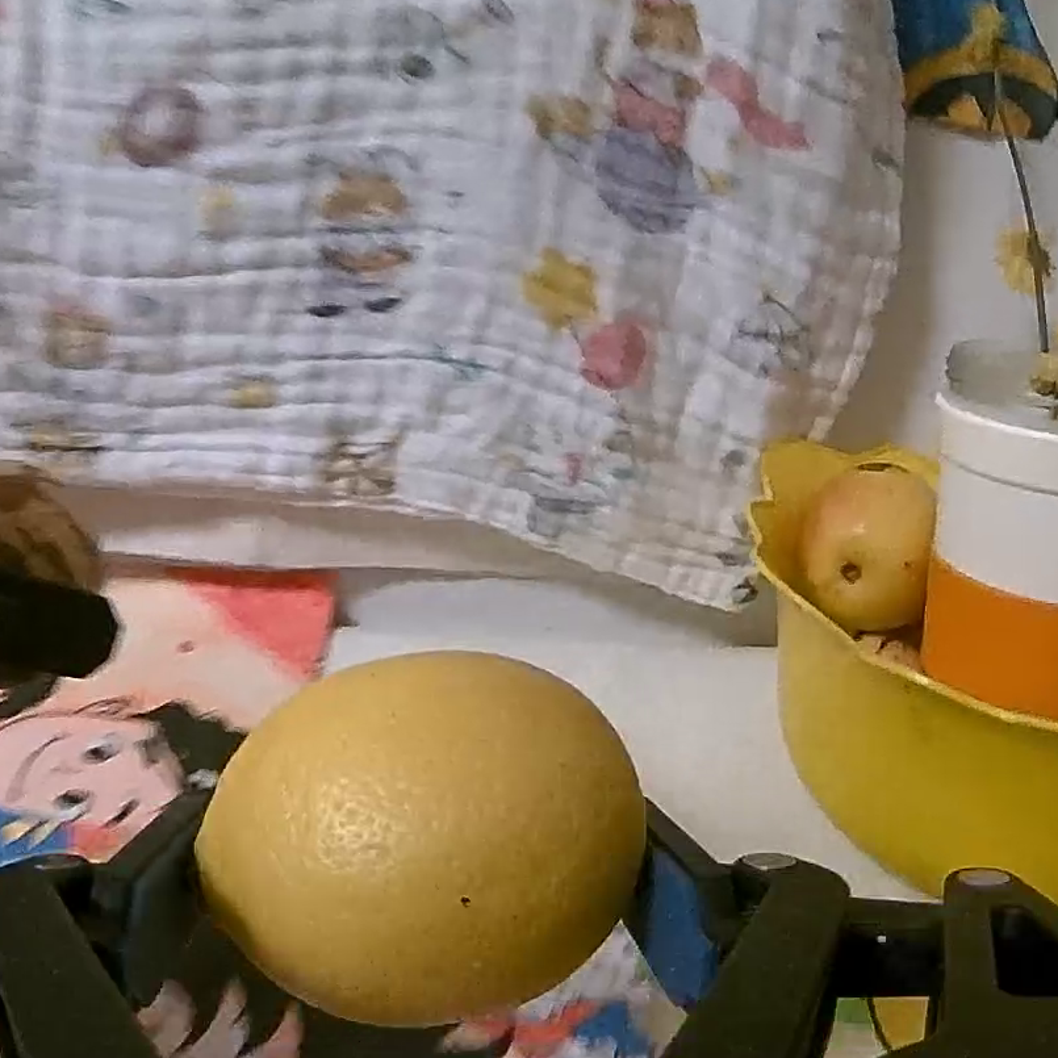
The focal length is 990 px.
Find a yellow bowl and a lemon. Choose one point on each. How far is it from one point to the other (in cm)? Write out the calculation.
Yellow bowl: at (939, 781), depth ~ 24.4 cm
Lemon: at (419, 840), depth ~ 10.9 cm
Offset in the image plane ~ 14.8 cm
Depth offset = 24.4 - 10.9 = 13.5 cm
Straight-line distance = sqrt(offset in the image plane**2 + depth offset**2) = sqrt(14.8**2 + 13.5**2) = 20.0 cm
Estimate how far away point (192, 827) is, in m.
0.130
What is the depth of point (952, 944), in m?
0.073
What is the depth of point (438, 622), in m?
0.439
